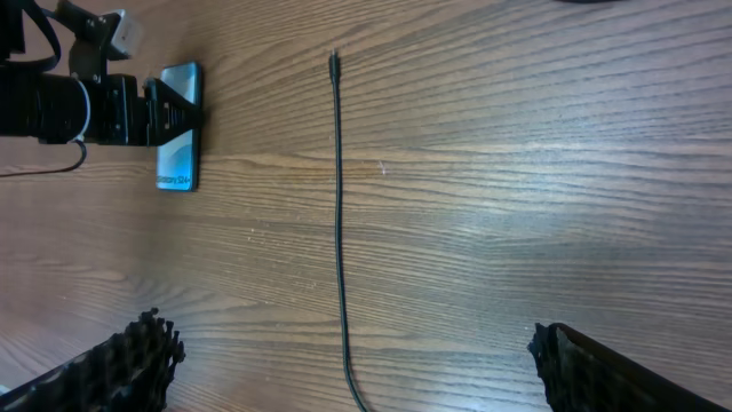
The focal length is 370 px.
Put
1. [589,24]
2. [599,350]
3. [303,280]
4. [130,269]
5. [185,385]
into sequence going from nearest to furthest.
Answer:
[599,350]
[589,24]
[303,280]
[185,385]
[130,269]

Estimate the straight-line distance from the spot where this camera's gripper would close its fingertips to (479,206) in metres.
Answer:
0.228

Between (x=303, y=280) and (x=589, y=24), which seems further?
(x=303, y=280)

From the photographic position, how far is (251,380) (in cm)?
41.6

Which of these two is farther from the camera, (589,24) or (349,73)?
(349,73)

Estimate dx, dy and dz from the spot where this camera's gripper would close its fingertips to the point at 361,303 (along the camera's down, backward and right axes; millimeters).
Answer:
(59, -255, 0)

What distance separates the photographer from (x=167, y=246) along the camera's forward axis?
19.09 inches

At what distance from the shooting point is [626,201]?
0.832 ft

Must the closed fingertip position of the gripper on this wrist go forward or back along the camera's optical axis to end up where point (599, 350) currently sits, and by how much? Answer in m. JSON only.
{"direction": "back", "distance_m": 0.019}

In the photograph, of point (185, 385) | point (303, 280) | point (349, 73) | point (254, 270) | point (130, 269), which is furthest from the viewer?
point (130, 269)

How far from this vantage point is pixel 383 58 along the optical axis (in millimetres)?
340

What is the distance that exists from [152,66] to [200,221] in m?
0.230

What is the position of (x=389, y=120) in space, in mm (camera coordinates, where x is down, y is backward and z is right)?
(-75, -337, 24)

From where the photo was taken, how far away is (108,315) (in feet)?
1.809

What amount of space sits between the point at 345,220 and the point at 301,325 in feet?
0.401

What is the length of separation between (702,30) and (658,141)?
0.237 feet

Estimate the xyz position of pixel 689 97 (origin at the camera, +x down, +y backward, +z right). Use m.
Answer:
(-0.069, -0.238, 0.211)

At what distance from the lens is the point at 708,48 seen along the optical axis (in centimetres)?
23.4

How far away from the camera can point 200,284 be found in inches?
17.91

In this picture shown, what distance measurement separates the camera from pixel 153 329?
3.35 inches

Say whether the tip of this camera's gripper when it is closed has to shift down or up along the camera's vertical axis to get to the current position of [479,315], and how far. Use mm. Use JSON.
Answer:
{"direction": "down", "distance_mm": 55}

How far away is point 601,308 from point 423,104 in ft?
0.677

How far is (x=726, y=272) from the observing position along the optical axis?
23.0 centimetres

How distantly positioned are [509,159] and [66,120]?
1.234 ft

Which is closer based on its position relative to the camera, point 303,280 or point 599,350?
point 599,350

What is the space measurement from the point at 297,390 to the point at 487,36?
38.0cm

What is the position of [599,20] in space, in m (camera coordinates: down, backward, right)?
(-0.131, -0.261, 0.168)
